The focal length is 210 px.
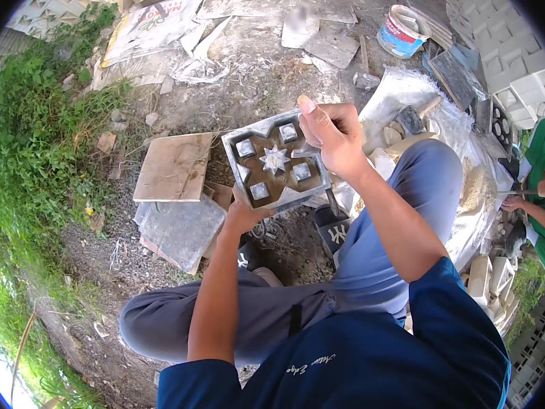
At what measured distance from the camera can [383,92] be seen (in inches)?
23.44

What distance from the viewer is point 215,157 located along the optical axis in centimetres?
68.1

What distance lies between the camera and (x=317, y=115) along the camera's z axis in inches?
8.11

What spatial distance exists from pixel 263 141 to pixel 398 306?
55.5 centimetres

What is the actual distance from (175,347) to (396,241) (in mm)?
402

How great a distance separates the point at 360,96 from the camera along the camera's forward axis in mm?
627

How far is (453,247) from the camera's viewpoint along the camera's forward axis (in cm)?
63.1

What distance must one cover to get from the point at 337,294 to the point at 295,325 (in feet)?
0.373

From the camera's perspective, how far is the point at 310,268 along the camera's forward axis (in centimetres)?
67.2

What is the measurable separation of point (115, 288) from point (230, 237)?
73.3cm

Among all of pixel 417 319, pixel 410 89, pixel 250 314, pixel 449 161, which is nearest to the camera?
pixel 417 319

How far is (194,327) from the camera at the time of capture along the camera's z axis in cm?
28.4

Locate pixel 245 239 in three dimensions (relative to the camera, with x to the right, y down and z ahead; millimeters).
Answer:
(-87, 113, 665)

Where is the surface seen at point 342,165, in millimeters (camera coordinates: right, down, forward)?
(81, -45, 232)

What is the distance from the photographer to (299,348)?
0.253m

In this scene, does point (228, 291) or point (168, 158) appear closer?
point (228, 291)

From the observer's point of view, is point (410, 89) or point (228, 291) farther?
point (410, 89)

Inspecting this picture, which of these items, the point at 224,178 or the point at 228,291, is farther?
the point at 224,178

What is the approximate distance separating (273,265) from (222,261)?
1.073 feet

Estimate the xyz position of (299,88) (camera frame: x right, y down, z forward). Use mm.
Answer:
(95, -400, 640)

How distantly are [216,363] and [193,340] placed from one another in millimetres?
60

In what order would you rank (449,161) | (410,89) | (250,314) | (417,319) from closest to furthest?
(417,319)
(449,161)
(250,314)
(410,89)

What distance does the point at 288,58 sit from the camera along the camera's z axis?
0.603 metres
